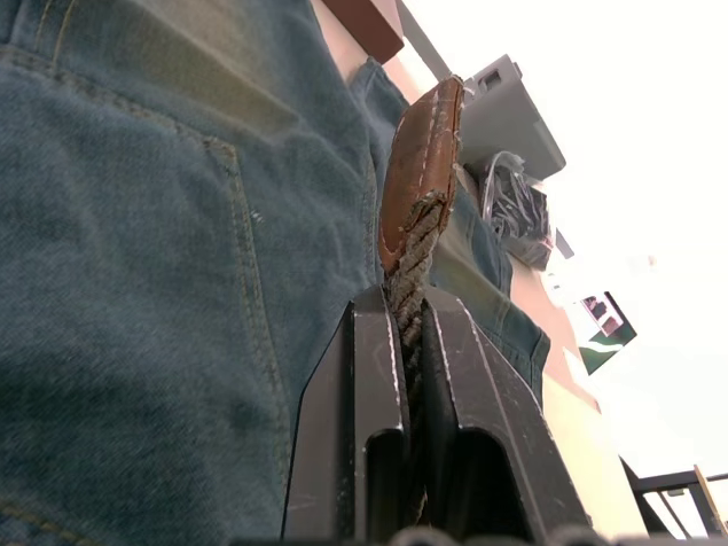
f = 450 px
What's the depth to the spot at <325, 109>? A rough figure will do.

about 30cm

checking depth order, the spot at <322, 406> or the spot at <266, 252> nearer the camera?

the spot at <322, 406>

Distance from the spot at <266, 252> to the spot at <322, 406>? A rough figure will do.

about 14cm

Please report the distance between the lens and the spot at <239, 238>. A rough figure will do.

about 19cm

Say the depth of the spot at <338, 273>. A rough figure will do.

about 23cm

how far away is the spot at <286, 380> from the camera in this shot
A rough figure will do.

about 17cm

